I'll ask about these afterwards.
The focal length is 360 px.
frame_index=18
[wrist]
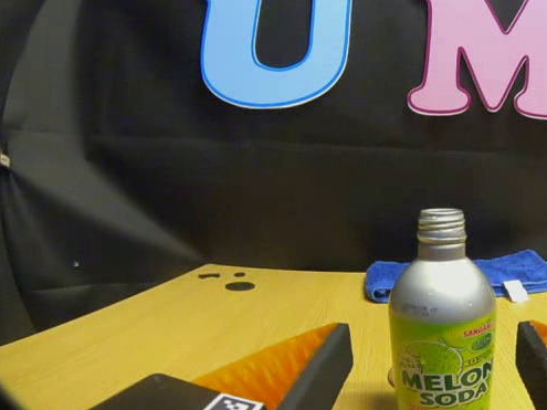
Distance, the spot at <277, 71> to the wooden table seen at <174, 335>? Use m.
About 0.492 m

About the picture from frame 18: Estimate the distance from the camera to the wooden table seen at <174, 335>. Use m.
About 0.412 m

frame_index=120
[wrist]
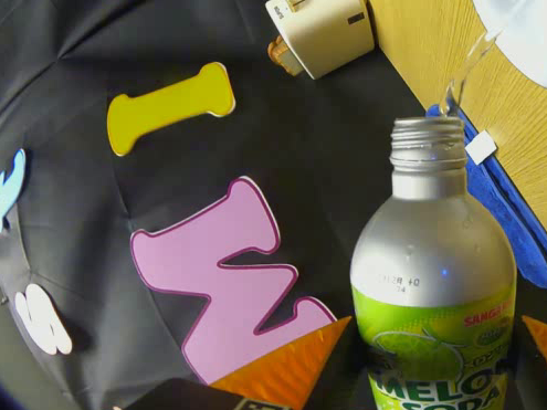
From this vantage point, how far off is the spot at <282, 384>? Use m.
About 0.100 m

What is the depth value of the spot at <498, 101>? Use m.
About 0.278 m

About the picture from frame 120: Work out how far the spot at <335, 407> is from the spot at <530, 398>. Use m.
About 0.060 m

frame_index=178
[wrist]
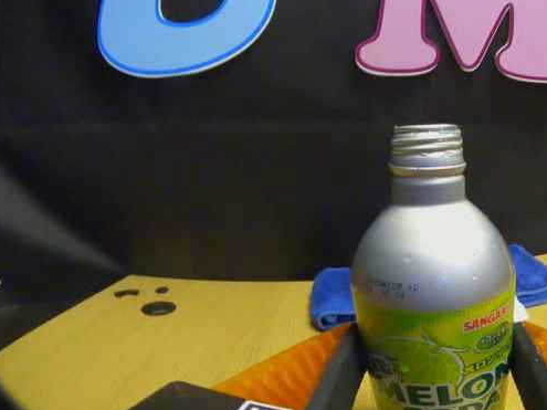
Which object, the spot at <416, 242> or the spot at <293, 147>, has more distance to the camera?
The spot at <293, 147>

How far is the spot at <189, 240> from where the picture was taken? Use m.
About 0.565 m

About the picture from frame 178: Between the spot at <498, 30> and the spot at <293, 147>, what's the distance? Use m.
About 0.363 m

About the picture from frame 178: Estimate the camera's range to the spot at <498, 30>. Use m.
About 0.387 m

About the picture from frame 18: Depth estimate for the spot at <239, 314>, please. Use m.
About 0.488 m

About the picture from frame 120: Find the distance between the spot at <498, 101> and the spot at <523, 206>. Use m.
About 0.161 m

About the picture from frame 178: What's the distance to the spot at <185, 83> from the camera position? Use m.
About 0.503 m

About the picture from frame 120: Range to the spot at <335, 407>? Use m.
About 0.098 m

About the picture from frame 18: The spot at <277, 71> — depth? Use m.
About 0.594 m

